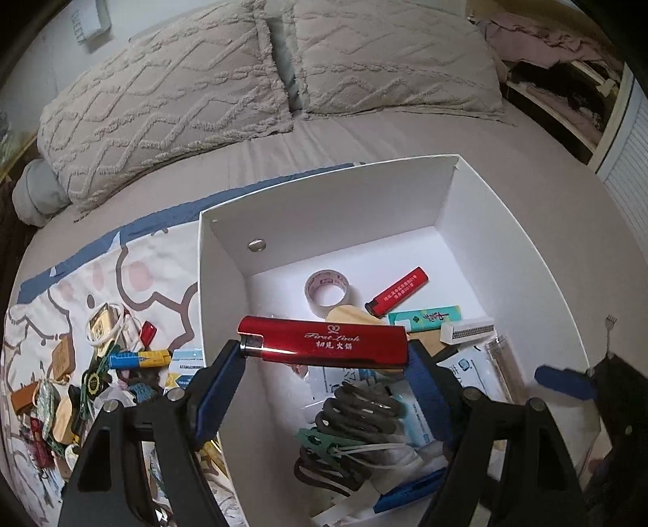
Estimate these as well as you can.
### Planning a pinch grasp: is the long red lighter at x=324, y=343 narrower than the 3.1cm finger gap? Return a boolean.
True

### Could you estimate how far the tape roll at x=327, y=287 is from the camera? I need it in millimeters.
Looks like 258mm.

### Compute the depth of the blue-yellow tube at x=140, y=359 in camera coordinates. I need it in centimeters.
The blue-yellow tube at x=140, y=359 sits about 21.2cm away.

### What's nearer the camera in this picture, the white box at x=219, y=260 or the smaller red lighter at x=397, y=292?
Looks like the white box.

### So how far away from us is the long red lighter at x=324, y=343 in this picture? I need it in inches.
Looks like 4.2in.

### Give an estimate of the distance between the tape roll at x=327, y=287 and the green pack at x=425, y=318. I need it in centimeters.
My estimate is 10.6cm.

